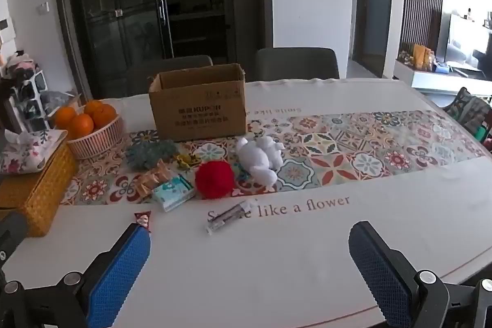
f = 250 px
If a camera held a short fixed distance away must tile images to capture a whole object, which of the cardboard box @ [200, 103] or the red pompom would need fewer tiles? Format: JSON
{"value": "the red pompom"}
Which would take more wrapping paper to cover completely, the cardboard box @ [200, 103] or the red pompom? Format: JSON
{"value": "the cardboard box"}
